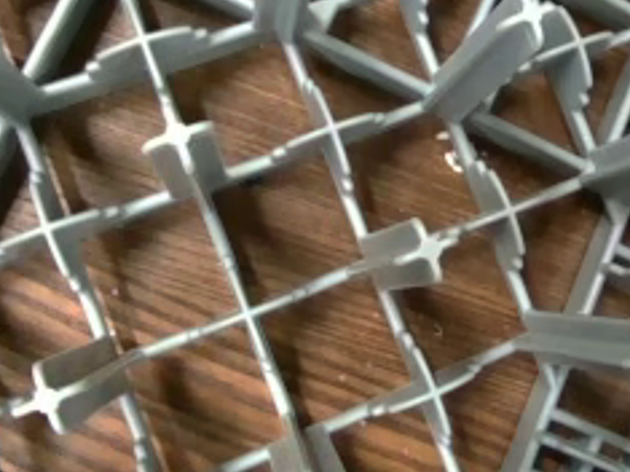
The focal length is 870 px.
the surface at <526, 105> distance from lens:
10.3 inches
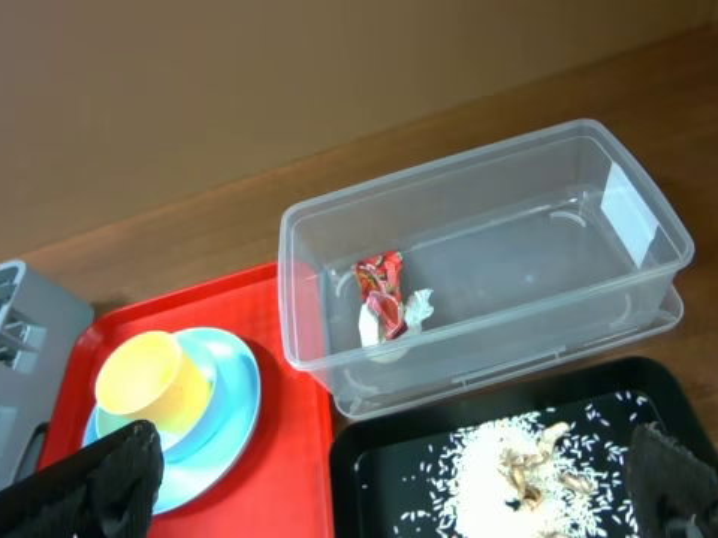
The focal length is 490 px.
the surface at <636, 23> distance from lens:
24.1 inches
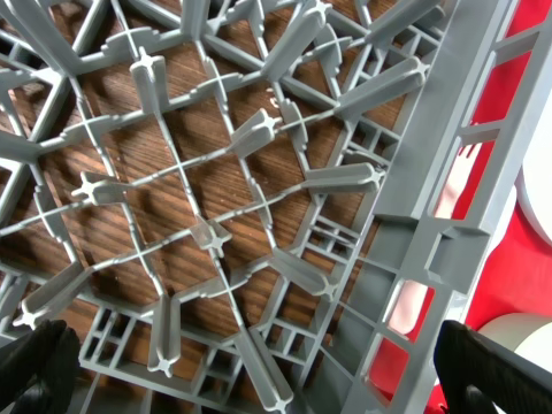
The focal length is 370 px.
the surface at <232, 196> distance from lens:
9.5 inches
